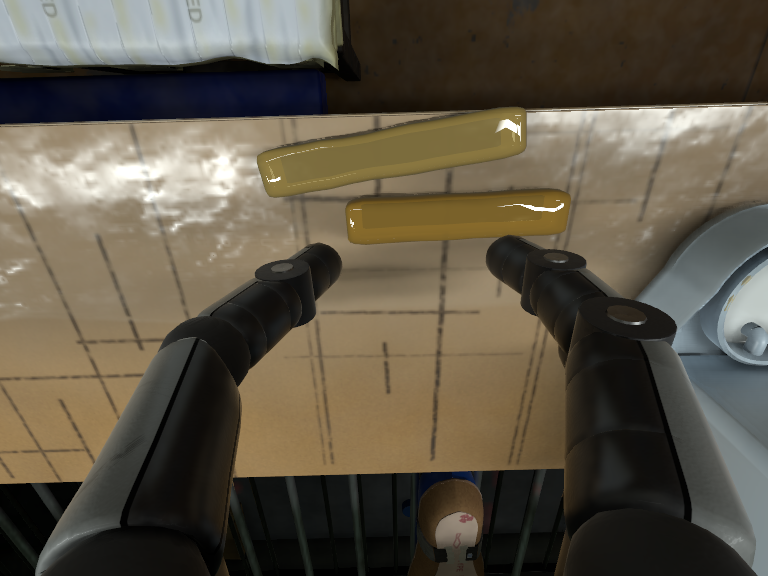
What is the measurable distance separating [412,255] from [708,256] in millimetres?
147

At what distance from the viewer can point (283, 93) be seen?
376 millimetres

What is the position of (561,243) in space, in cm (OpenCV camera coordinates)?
(9.6, -2.4, 20.0)

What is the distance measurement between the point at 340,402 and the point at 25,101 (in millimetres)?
451

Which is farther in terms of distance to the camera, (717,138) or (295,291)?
(717,138)

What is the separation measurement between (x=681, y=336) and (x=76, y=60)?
0.516 meters

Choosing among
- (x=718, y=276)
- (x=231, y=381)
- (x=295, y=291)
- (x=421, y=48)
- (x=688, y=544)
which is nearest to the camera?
(x=688, y=544)

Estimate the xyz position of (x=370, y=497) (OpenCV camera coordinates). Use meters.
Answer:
(-0.033, 0.507, 0.889)

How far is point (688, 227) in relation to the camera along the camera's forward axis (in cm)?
19.6

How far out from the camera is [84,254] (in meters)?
0.199

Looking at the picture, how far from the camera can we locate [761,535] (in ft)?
0.482

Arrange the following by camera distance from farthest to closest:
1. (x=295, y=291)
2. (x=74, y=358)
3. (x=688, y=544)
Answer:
(x=74, y=358) > (x=295, y=291) > (x=688, y=544)

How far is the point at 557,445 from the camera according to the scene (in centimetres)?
26.9

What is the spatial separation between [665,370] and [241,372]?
8.1cm

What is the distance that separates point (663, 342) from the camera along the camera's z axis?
6.9 centimetres

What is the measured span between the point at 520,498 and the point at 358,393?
862 mm

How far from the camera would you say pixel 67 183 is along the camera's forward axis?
7.19 inches

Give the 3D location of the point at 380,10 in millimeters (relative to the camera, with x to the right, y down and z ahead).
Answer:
(-8, -596, 789)

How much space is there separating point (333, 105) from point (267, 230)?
30.98 inches

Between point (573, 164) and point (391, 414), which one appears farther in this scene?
point (391, 414)

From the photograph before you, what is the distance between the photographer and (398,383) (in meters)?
0.242

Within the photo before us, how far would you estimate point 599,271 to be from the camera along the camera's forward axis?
0.207 m

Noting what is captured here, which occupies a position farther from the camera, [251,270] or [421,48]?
[421,48]
